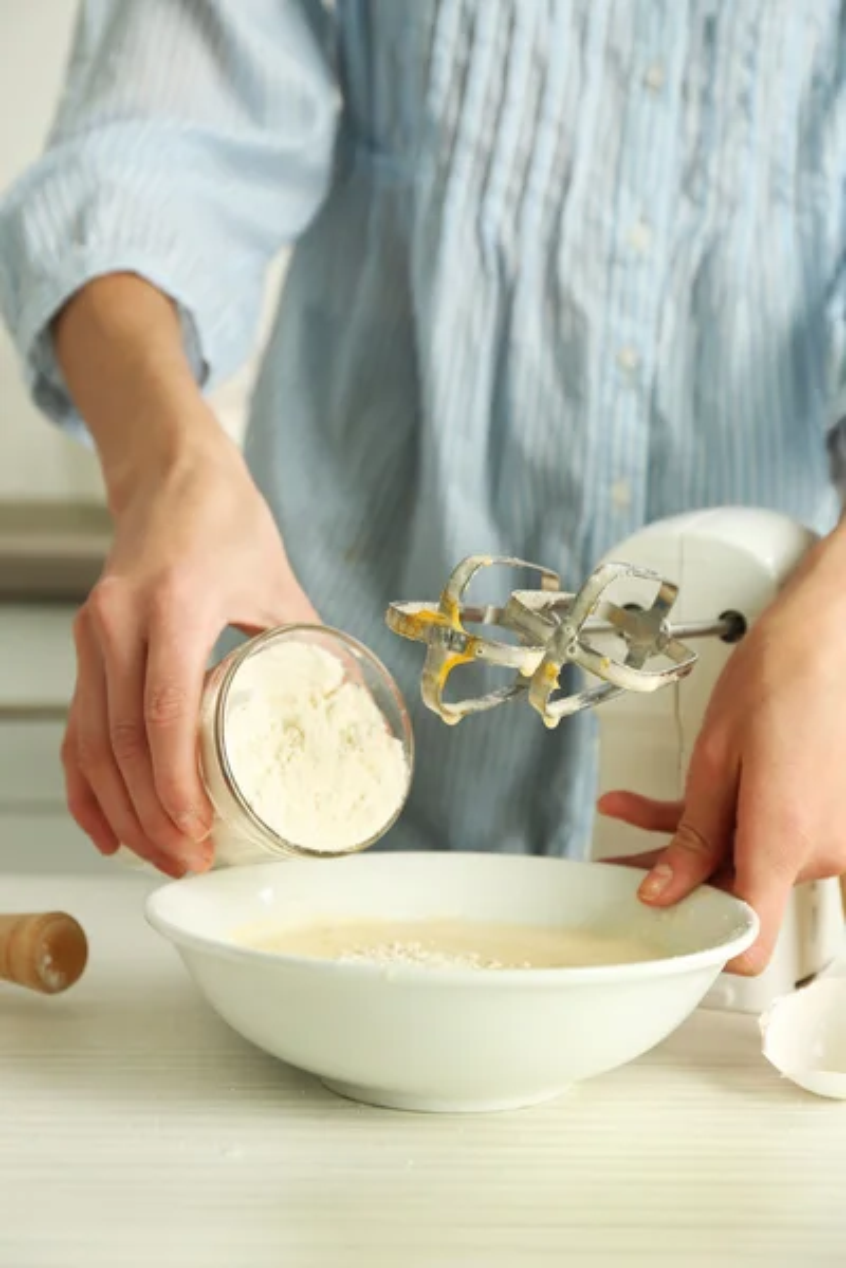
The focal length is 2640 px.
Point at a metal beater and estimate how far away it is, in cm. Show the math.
Location: (555, 637)
Edges: (402, 637), (741, 632)
Size in pixels = sqrt((741 - 402)^2 + (637 - 632)^2) = 339 px
Actual size ≈ 12.1 cm
Distance from the camera = focal length * actual size / size in pixels = 2640 * 12.1 / 339 = 94.2 cm
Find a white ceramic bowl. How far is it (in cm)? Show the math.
Location: (449, 1007)
Edges: (187, 964), (711, 981)
Size in pixels = sqrt((711 - 187)^2 + (981 - 964)^2) = 524 px
Actual size ≈ 18.0 cm
Distance from the camera = focal length * actual size / size in pixels = 2640 * 18.0 / 524 = 90.7 cm
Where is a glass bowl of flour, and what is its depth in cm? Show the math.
Location: (303, 747)
Edges: (288, 854), (318, 626)
Size in pixels = sqrt((318 - 288)^2 + (854 - 626)^2) = 230 px
Actual size ≈ 8.8 cm
Distance from the camera = focal length * actual size / size in pixels = 2640 * 8.8 / 230 = 101.0 cm
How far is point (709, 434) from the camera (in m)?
1.262
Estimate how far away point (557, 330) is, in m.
1.261
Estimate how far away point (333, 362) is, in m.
1.335
